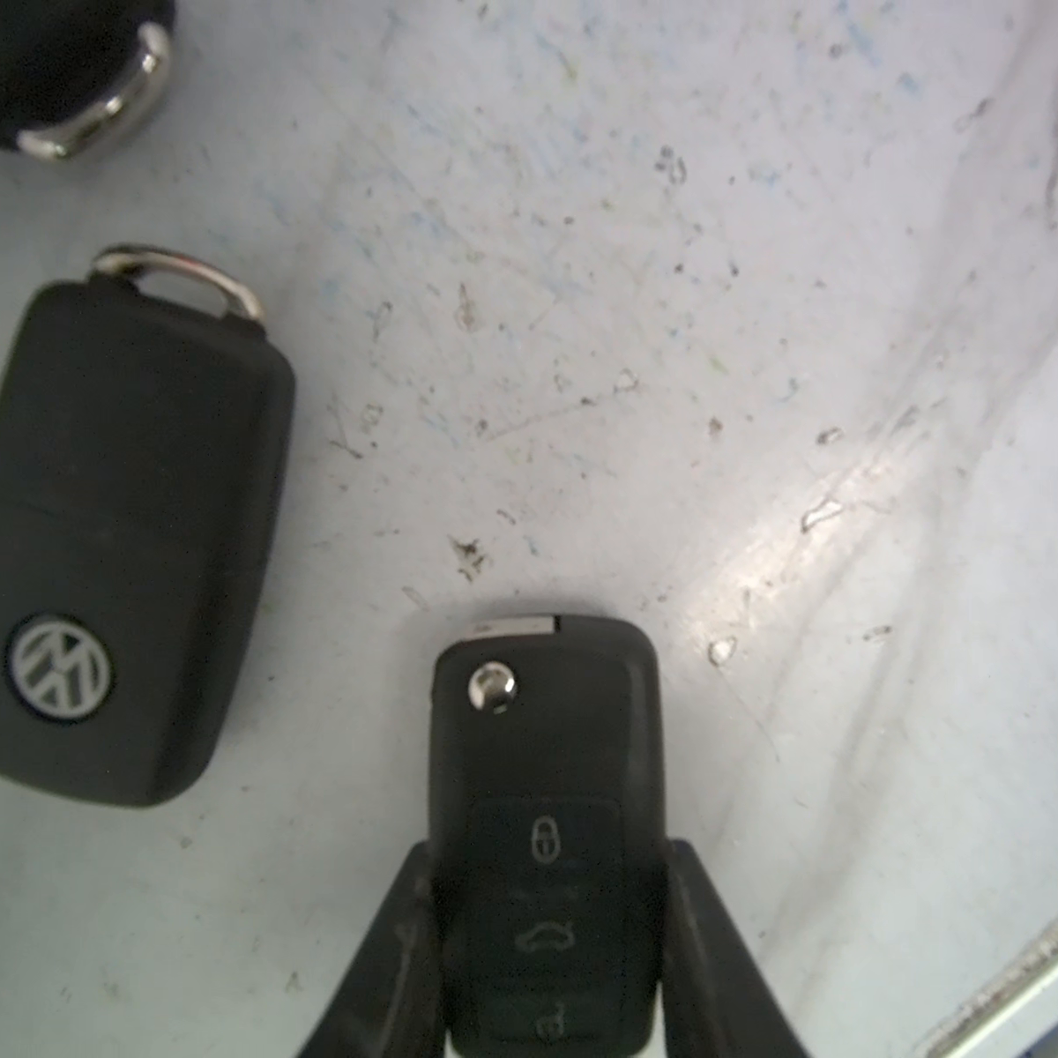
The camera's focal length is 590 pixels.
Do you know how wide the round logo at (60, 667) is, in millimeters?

13 mm

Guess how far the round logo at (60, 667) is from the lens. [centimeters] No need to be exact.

7 cm

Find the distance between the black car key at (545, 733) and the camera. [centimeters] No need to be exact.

8 cm

